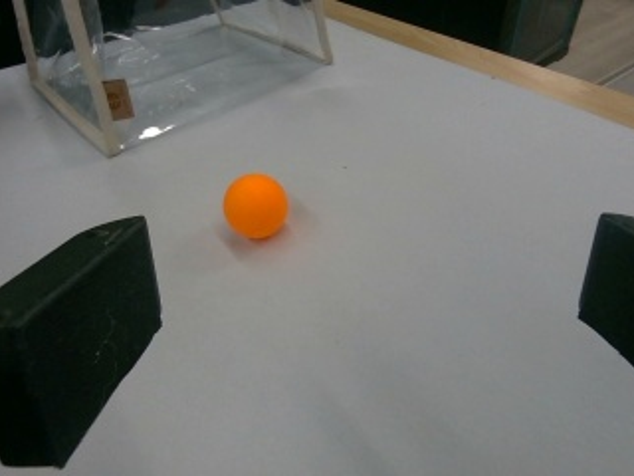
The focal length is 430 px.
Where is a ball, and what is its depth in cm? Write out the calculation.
Pixel: (256, 207)
Endpoints: (255, 173), (255, 240)
Size in pixels = 240 − 173 = 67 px
Actual size ≈ 4.1 cm
Depth = focal length × actual size / size in pixels = 430 × 4.1 / 67 = 26.3 cm
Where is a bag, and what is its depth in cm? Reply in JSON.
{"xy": [165, 60], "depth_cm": 49.6}
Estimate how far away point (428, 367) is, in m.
0.209
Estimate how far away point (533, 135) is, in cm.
34.7
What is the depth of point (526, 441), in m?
0.183
